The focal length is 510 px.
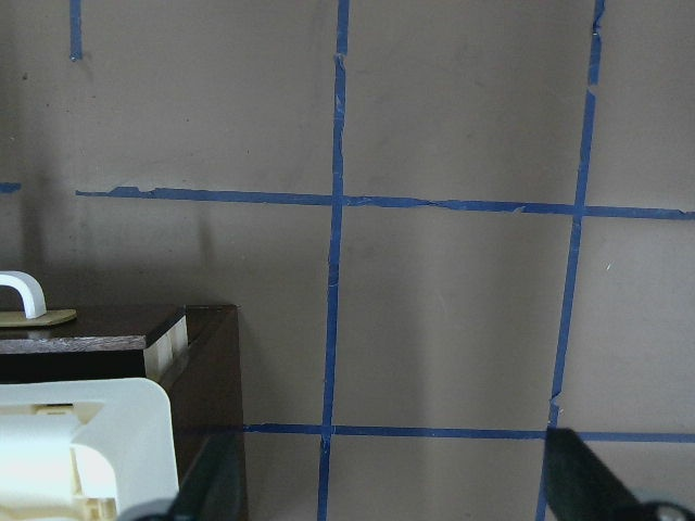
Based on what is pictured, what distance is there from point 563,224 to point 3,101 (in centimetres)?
54.4

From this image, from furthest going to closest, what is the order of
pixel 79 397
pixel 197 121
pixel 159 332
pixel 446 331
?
1. pixel 446 331
2. pixel 197 121
3. pixel 159 332
4. pixel 79 397

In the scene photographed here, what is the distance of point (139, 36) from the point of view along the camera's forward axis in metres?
0.459

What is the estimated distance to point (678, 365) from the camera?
0.527m

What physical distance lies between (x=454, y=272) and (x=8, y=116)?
1.474 ft

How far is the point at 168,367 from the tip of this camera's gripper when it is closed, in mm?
225

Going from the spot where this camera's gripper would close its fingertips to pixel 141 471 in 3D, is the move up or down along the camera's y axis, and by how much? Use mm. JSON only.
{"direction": "down", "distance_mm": 48}

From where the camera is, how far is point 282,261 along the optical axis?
498 mm

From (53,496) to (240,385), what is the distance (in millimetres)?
280

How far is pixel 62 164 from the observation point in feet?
1.565

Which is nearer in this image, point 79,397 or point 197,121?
point 79,397

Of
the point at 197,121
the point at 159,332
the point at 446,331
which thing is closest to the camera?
the point at 159,332

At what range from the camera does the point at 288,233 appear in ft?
1.618

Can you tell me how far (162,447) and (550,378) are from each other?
0.397 meters

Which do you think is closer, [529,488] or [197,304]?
[197,304]

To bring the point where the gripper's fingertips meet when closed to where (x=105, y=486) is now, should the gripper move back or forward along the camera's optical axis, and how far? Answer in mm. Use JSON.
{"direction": "forward", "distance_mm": 66}

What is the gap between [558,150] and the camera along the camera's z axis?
0.486 meters

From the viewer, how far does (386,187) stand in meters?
0.488

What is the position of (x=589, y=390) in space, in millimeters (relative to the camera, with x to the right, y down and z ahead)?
(251, 136, 529)

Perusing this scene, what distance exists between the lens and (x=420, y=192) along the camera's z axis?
1.606ft

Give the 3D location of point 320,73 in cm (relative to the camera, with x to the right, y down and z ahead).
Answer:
(-2.7, -17.4, 46.9)

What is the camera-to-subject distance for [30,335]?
340 millimetres

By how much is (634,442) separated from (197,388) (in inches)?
18.28

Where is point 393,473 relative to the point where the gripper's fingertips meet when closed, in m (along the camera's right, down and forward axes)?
(0.035, 0.170, 0.379)

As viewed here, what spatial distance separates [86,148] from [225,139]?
13.1cm

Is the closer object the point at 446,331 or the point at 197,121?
the point at 197,121

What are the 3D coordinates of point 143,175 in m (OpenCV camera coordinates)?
(-0.196, -0.081, 0.480)
